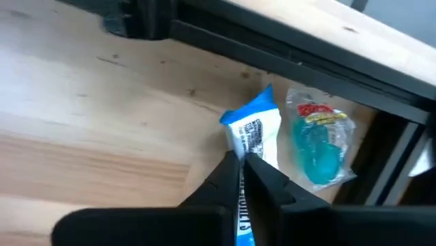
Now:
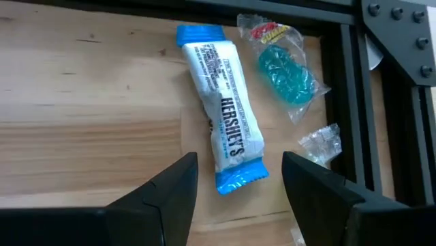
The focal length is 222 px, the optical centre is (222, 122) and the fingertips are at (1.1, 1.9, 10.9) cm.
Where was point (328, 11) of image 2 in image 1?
[401, 103]
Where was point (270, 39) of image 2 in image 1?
[317, 119]
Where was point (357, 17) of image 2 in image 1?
[433, 117]
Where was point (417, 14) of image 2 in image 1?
out of view
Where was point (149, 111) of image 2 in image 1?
[160, 152]
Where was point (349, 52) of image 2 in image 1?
[400, 151]
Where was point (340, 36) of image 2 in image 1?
[400, 133]
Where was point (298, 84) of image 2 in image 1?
[325, 164]
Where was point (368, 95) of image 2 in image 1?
[392, 197]
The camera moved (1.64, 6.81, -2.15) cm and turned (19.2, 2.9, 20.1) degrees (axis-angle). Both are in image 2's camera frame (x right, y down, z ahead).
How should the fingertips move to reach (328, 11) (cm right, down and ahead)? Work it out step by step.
Same point in image 1: (401, 103)
Lens distortion: small
Corrected for the turn = (401, 103) rotated by (-19.2, -2.9, -20.1) degrees = (377, 120)
Disparity in y = 120 - 11 = 109 px
Pixels from centre = 120 - 122 = -2 px
Depth = (focal length * move down - pixels from centre * move ahead) / disparity = (222 * 6.81 - (-2) * (-2.15)) / 109 = (1511.82 - 4.3) / 109 = 1507.52 / 109 = 13.8 cm
Right of the camera ~ 6.8 cm
Down from the camera ~ -6.9 cm
Offset = (right, down, depth) - fingertips = (6.8, -6.9, 13.8) - (1.1, 1.9, 10.9) = (5.7, -8.8, 2.9) cm
Is that point where the fingertips would close? no
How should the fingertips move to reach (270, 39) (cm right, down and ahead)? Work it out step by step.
Same point in image 1: (317, 119)
Lens distortion: small
Corrected for the turn = (317, 119) rotated by (-19.2, -2.9, -20.1) degrees = (313, 162)
Disparity in y = 162 - 39 = 123 px
Pixels from centre = 162 - 122 = 40 px
Depth = (focal length * move down - pixels from centre * move ahead) / disparity = (222 * 6.81 - 40 * (-2.15)) / 123 = (1511.82 - (-86)) / 123 = 1597.82 / 123 = 13.0 cm
Right of the camera = (x - centre x) * depth / focal length = (270 - 222) * 13.0 / 222 = 2.8 cm
Down from the camera = (y - centre y) * depth / focal length = (39 - 122) * 13.0 / 222 = -4.9 cm
Offset = (right, down, depth) - fingertips = (2.8, -4.9, 13.0) - (1.1, 1.9, 10.9) = (1.7, -6.8, 2.1) cm
Is that point where the fingertips would close? no
